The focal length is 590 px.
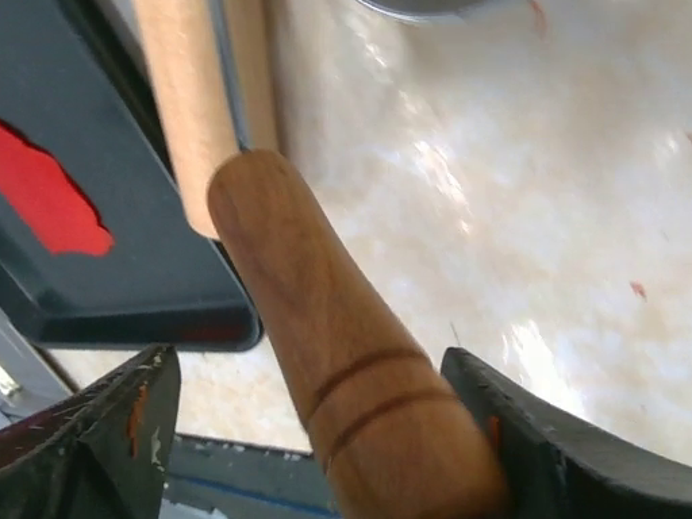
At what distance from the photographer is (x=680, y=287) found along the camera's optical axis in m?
0.18

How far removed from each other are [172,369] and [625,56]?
138mm

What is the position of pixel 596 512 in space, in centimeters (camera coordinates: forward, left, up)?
(6.4, -2.8, -2.8)

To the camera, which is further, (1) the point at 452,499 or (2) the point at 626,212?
(2) the point at 626,212

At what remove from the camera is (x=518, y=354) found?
23.7 centimetres

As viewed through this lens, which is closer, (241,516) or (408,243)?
(408,243)

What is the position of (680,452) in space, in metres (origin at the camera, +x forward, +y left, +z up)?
(0.224, -0.128, -0.074)

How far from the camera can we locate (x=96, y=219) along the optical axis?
34.8cm

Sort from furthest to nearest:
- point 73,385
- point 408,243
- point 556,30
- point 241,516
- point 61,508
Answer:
1. point 73,385
2. point 241,516
3. point 408,243
4. point 556,30
5. point 61,508

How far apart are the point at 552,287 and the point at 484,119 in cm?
6.6

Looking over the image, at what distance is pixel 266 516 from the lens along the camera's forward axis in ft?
1.67

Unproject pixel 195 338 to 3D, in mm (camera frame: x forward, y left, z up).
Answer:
(332, 87, -45)

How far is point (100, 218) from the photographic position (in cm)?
34.7

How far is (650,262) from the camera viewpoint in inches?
7.26

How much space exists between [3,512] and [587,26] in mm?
162

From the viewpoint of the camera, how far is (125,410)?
100mm

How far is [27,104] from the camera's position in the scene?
0.31 metres

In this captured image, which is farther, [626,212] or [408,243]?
[408,243]

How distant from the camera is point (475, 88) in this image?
0.590 feet

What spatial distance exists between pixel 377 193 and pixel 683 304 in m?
0.11

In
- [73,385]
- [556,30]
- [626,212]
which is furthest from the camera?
[73,385]

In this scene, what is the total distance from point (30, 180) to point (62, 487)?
0.34 m

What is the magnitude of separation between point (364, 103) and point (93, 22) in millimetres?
116
